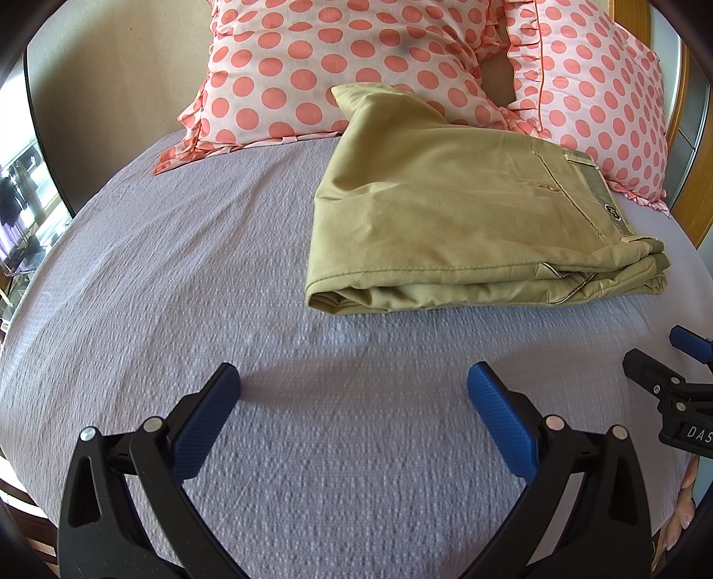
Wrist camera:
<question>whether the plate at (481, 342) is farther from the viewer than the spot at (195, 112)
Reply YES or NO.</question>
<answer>I can't tell, because I don't see any plate.</answer>
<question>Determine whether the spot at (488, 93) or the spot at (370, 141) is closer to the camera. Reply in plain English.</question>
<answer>Between the spot at (488, 93) and the spot at (370, 141), the one that comes first in depth is the spot at (370, 141).</answer>
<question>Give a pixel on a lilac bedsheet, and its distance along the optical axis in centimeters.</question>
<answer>(187, 284), 14.6 cm</answer>
